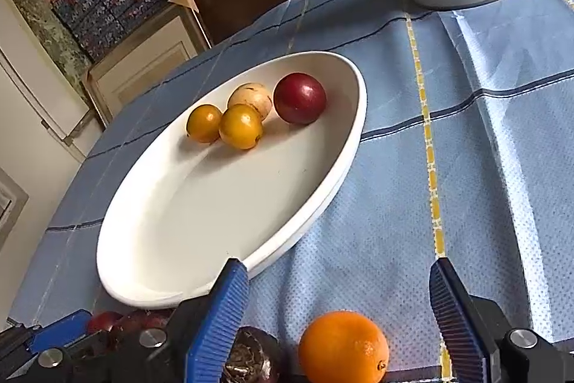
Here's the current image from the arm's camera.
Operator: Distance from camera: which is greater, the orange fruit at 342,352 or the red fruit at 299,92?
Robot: The red fruit is farther.
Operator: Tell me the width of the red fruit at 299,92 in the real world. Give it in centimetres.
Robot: The red fruit at 299,92: about 4.1 centimetres.
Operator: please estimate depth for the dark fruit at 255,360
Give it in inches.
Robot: Somewhere near 6.0 inches.
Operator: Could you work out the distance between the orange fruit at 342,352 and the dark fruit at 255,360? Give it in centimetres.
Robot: Roughly 4.7 centimetres.
